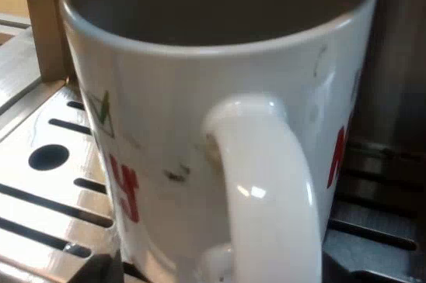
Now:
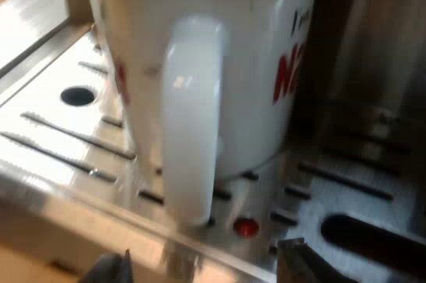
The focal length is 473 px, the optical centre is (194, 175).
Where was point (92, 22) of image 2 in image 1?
[67, 77]
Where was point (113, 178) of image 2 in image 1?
[88, 251]
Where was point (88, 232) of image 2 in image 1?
out of view
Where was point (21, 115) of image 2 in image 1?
out of view
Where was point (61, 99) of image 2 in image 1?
[30, 163]
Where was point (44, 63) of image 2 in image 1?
[13, 125]
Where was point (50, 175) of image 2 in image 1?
[13, 253]
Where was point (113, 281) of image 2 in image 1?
on the gripper
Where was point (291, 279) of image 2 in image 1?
on the gripper
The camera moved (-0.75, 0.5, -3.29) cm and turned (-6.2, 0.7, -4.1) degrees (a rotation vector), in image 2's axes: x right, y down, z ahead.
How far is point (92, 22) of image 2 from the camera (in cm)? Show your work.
In image 1: (67, 77)
Lens distortion: small
Corrected for the turn = (67, 77) rotated by (6.2, -0.7, 4.1) degrees = (66, 12)
Disparity in x = 66 - 92 = -26 px
Pixels from centre = 66 - 194 = -128 px
Depth = (focal length · move right - pixels from centre · move ahead) / disparity = (473 · (-0.75) - (-128) · (-3.29)) / (-26) = (-354.75 - 421.12) / (-26) = -775.87 / (-26) = 29.8 cm
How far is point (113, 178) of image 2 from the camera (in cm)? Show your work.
In image 1: (88, 251)
Lens distortion: small
Corrected for the turn = (88, 251) rotated by (6.2, -0.7, 4.1) degrees = (80, 191)
Disparity in x = 80 - 113 = -33 px
Pixels from centre = 80 - 194 = -114 px
Depth = (focal length · move right - pixels from centre · move ahead) / disparity = (473 · (-0.75) - (-114) · (-3.29)) / (-33) = (-354.75 - 375.06) / (-33) = -729.81 / (-33) = 22.1 cm
